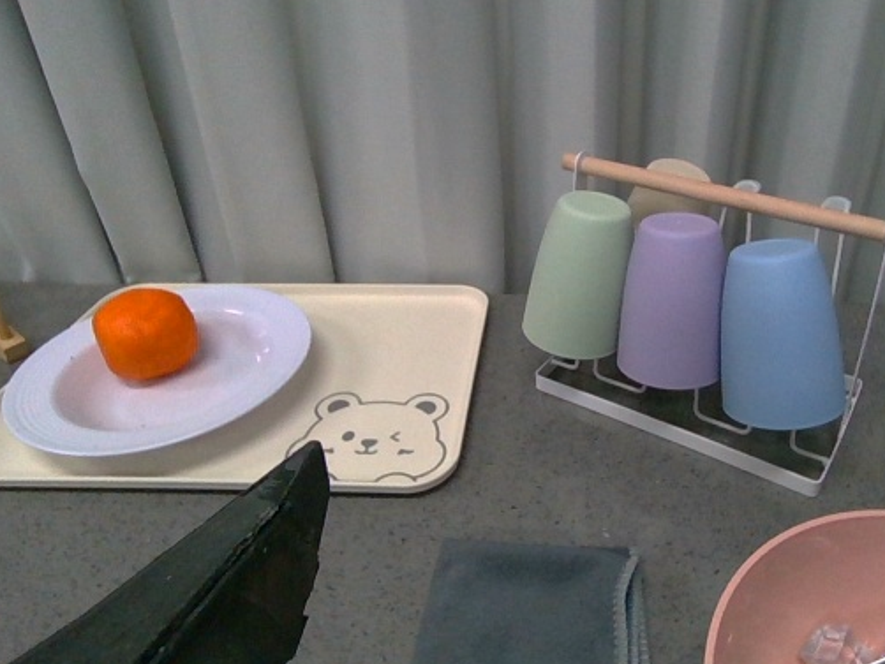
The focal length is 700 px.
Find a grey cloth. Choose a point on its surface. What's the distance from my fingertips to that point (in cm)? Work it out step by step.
Where the fingertips would meet: pixel (598, 460), depth ≈ 10.0 cm
Grey cloth: pixel (529, 631), depth ≈ 37.6 cm
Ahead = object depth - fingertip depth = 37.6 - 10.0 = 27.6 cm
Right of the fingertips ≈ -1.5 cm
Down from the fingertips ≈ 15.5 cm
Distance = √(ahead² + right² + down²) = √(27.6² + (-1.5)² + 15.5²) = 31.7 cm
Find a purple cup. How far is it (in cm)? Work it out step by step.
Pixel: (670, 300)
Edges: (666, 388), (677, 212)
Span in pixels = √((677 - 666)² + (388 - 212)²) = 176 px
Physical span ≈ 11.9 cm
Depth = focal length · physical span / span in pixels = 700 · 11.9 / 176 = 47.3 cm
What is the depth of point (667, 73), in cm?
64.1
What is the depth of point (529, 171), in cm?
68.1
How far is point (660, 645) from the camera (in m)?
0.378
